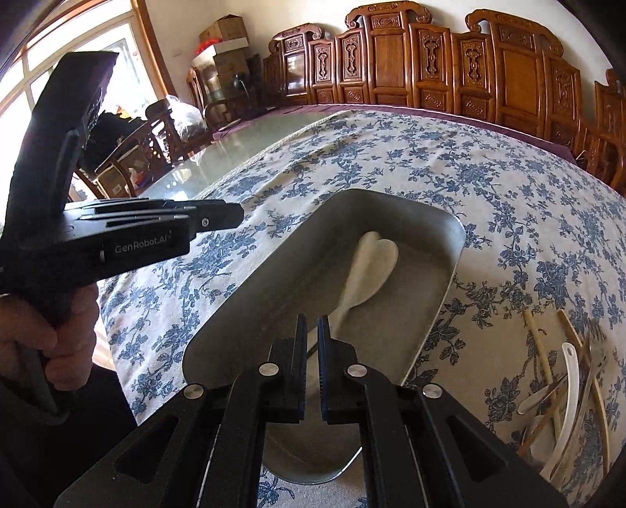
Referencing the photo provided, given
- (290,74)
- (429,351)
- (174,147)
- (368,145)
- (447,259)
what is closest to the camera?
(429,351)

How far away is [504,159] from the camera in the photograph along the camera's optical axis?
0.30 m

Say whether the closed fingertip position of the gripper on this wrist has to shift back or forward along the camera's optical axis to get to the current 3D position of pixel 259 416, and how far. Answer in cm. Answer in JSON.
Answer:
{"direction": "back", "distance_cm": 7.5}

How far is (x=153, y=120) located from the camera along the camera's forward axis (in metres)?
0.81

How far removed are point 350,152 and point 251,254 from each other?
0.875 feet

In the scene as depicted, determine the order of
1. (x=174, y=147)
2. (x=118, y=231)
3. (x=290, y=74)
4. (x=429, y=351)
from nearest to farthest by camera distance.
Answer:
(x=118, y=231)
(x=429, y=351)
(x=174, y=147)
(x=290, y=74)

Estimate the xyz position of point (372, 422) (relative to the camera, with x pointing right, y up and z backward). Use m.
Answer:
(0.016, -0.041, -0.052)

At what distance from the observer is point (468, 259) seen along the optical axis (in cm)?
19.3

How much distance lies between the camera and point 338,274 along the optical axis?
217 mm

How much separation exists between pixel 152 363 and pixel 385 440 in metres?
0.23

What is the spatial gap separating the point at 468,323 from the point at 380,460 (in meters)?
0.16

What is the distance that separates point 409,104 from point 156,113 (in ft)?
4.20

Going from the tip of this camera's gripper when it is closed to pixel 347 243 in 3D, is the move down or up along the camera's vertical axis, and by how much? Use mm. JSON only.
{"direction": "up", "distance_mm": 57}

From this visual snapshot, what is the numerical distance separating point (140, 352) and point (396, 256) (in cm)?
27.5

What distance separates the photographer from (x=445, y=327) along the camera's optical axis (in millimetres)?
159

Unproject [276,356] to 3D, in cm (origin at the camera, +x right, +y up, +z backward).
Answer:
(-1.3, -3.5, -8.6)

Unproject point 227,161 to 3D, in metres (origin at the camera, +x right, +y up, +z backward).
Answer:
(-0.206, 0.251, -0.526)

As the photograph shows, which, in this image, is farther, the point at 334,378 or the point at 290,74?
the point at 290,74

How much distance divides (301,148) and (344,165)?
0.15 m

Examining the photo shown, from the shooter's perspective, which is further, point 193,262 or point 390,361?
point 193,262

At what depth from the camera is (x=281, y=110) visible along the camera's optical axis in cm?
139.4

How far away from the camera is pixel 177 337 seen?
0.674 feet

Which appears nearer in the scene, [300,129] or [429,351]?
[429,351]

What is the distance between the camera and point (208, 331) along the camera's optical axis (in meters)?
0.14

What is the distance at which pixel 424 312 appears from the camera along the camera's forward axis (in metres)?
0.17

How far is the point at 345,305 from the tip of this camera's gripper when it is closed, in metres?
0.06

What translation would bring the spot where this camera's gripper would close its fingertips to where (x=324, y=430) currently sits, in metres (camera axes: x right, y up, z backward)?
(0.007, -0.074, -0.003)
